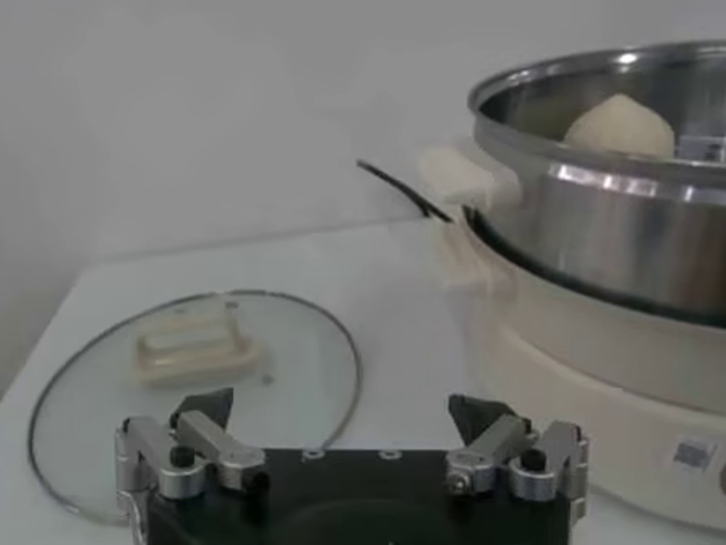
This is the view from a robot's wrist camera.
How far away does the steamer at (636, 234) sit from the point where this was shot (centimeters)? 24.9 cm
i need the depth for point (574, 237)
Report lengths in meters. 0.270 m
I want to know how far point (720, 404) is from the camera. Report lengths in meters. 0.272 m
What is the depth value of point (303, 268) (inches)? 23.2 in
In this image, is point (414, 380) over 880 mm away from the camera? no
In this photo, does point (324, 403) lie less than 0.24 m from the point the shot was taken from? no
